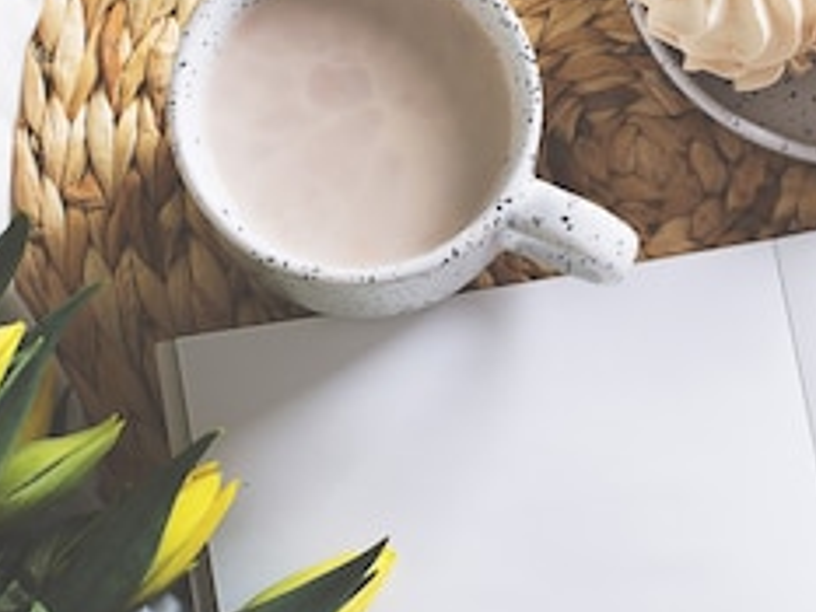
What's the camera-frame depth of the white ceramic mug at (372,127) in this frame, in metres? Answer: 0.973 m
